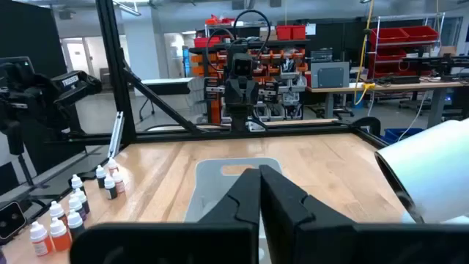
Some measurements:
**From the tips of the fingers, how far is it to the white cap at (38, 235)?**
It measures 0.373 m.

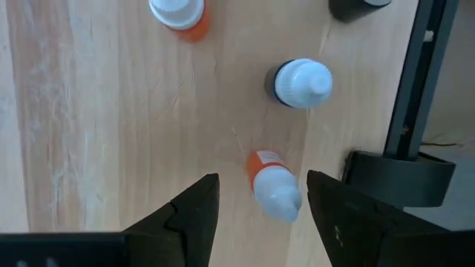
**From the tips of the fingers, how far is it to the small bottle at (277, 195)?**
It measures 0.025 m.

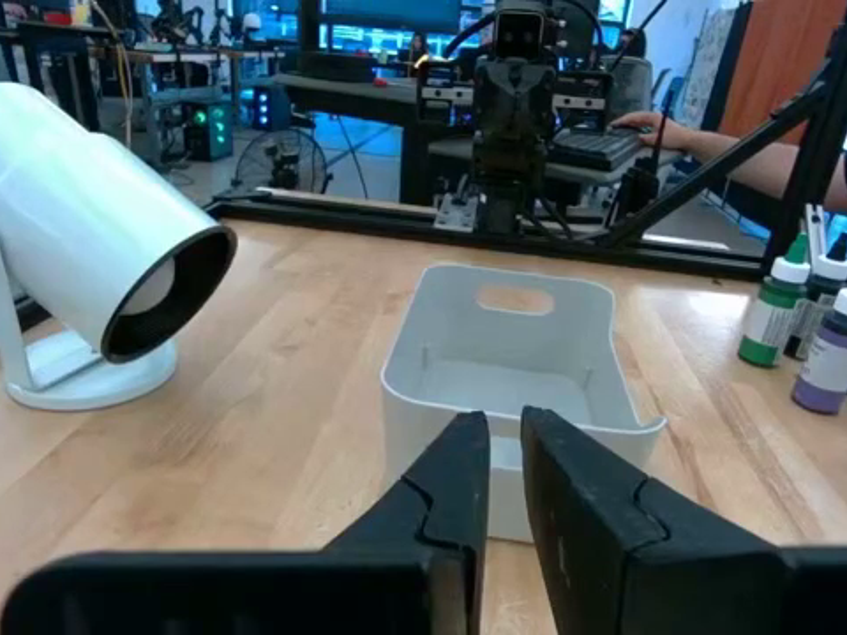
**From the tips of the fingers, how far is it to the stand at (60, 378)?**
It measures 0.372 m.

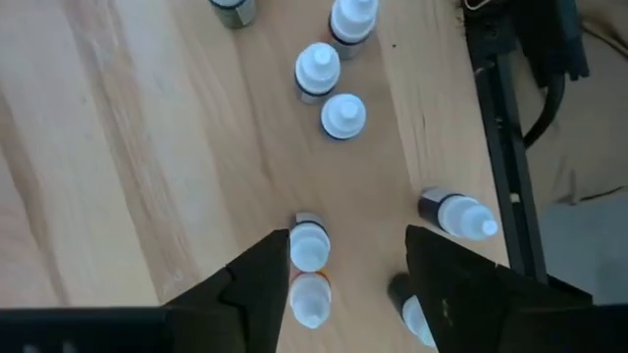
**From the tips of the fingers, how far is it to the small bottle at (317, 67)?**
It measures 0.060 m.

